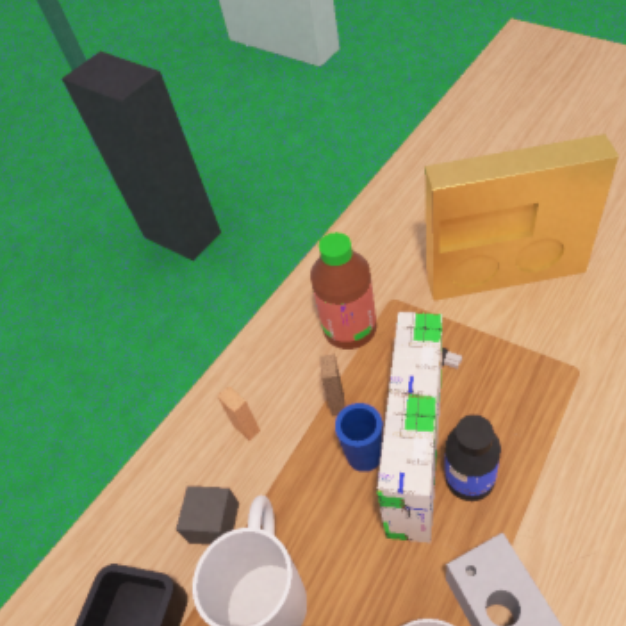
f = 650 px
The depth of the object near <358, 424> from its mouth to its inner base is 5.9 cm.
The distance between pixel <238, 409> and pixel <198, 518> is 9.6 cm.
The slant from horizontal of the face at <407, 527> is 90°.
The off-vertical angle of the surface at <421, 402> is 90°.
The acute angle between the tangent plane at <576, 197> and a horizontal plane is 90°.
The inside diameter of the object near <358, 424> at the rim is 3.1 cm.
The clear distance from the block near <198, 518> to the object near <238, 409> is 6.0 cm.
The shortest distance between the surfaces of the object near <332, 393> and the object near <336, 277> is 5.3 cm.
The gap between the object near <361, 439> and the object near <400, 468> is 0.8 cm.
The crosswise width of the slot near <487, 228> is 4.7 cm.
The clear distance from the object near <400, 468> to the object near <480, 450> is 0.8 cm.
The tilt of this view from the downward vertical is 37°.
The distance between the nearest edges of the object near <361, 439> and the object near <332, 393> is 2.5 cm.
